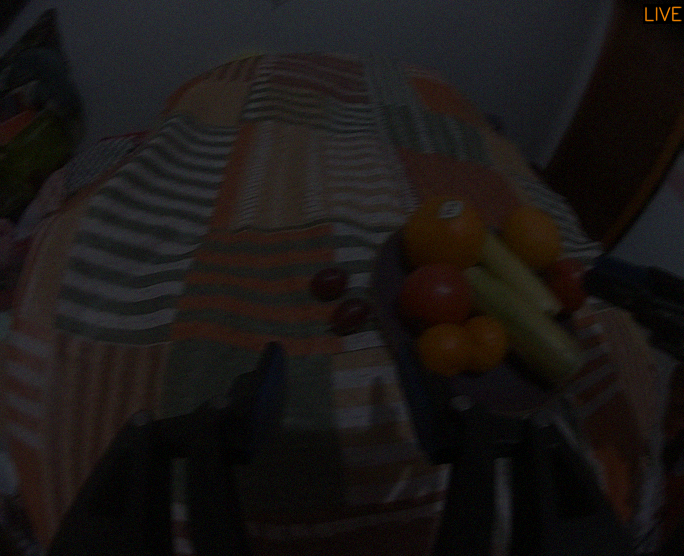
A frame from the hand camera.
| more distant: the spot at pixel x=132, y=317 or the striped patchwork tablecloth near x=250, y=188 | striped patchwork tablecloth near x=250, y=188 |
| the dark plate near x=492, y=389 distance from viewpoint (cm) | 16.1 |
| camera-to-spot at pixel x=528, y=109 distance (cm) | 130.4 |
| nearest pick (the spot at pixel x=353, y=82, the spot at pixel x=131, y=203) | spot at pixel x=131, y=203 |
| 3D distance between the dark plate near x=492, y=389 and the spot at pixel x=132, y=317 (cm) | 26.5 |
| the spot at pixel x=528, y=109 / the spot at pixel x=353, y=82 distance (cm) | 167.2 |
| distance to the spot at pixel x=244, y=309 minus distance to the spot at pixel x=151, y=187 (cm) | -3.5 |
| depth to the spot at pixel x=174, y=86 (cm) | 85.2 |
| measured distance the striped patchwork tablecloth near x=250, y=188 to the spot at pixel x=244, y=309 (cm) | 13.9 |
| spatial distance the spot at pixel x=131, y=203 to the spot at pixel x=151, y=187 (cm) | 3.0 |
